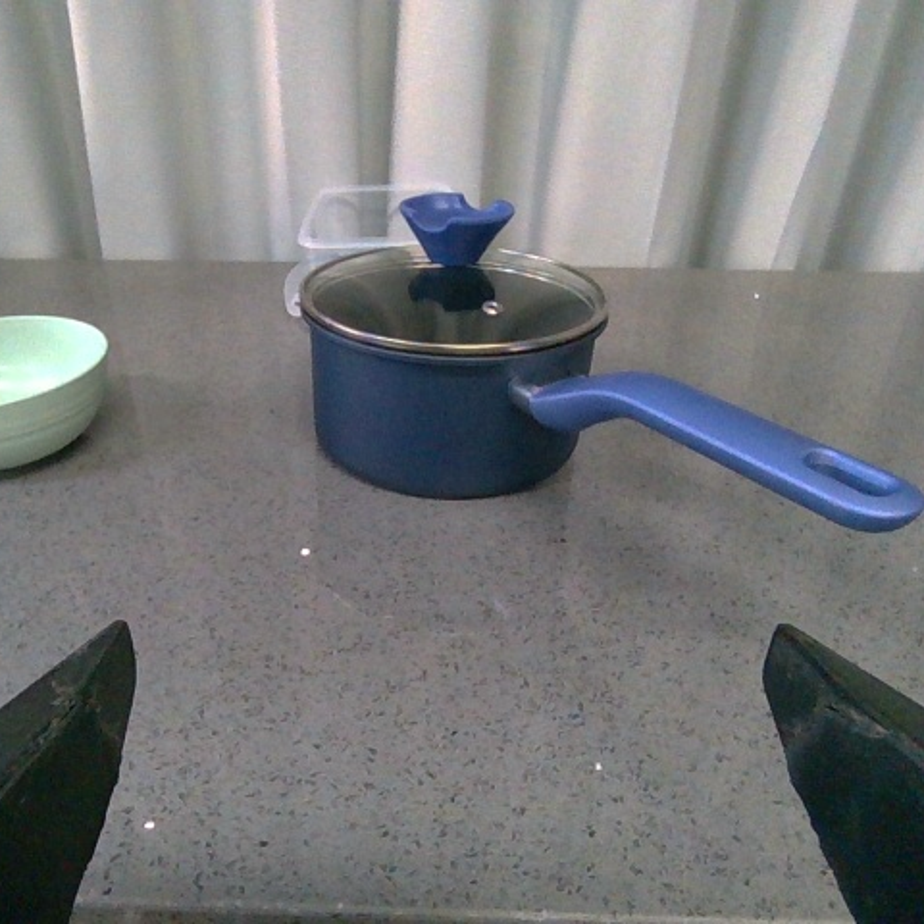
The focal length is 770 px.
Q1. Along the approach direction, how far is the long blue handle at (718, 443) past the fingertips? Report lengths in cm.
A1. 17.0

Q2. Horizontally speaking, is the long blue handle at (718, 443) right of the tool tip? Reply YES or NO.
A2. YES

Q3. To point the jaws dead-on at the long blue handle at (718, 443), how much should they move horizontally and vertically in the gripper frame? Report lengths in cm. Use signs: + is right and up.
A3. [11.7, -6.1]

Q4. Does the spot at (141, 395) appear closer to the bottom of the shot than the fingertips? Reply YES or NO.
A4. NO

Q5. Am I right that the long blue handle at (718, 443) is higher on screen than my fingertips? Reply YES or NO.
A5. YES

